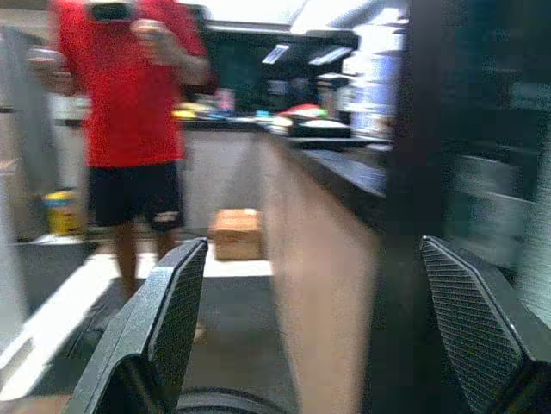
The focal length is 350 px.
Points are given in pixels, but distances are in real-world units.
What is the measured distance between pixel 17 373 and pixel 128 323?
137.2 centimetres

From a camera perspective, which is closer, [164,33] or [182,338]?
[182,338]

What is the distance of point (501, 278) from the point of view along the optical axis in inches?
3.22

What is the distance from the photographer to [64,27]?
3.352 ft

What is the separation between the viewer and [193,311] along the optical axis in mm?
93

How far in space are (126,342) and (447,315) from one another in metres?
0.079

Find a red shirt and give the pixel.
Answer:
(129, 103)

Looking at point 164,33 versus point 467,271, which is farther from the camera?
point 164,33

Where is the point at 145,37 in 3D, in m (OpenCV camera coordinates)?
(-0.359, -0.453, 0.934)

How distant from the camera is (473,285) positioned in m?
0.082

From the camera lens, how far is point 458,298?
0.087 metres

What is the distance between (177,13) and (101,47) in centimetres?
25.5

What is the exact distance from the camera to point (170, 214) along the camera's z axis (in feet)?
3.937

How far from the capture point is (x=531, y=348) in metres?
0.066

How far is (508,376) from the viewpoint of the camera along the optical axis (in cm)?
6.9

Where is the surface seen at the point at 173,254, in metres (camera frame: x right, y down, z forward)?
(-0.028, 0.014, 0.095)

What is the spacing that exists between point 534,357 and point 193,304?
0.076 metres
